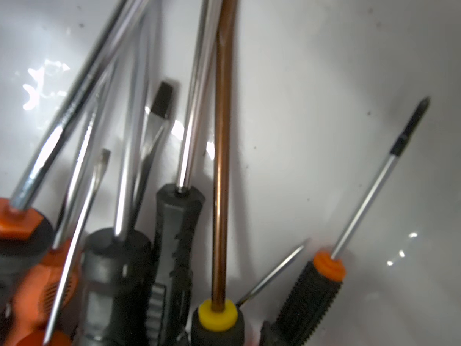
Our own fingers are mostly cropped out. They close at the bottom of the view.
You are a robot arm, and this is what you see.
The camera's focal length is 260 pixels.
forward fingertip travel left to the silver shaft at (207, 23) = 16 mm
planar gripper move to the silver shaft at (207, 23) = 5 mm left, 96 mm up
